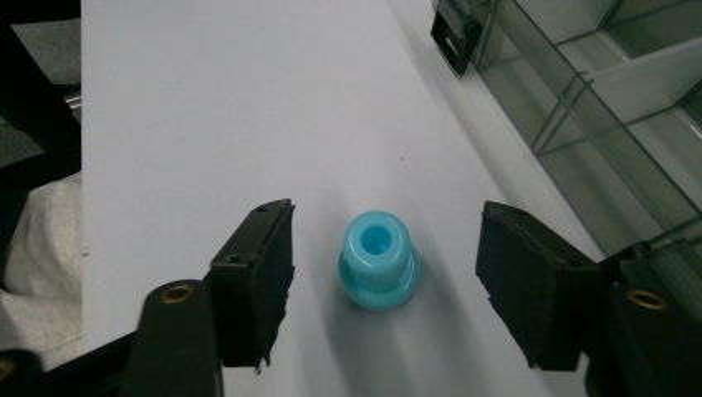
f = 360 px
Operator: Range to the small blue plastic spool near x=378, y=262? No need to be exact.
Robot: Somewhere near 0.09 metres.
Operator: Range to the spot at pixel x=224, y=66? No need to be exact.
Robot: Somewhere near 0.18 metres.
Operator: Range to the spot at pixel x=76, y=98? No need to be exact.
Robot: Somewhere near 1.11 metres.
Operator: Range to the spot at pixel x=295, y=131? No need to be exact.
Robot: Somewhere near 0.16 metres.
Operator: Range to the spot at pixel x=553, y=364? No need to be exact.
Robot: Somewhere near 0.07 metres.
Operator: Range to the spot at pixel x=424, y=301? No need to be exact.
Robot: Somewhere near 0.12 metres.
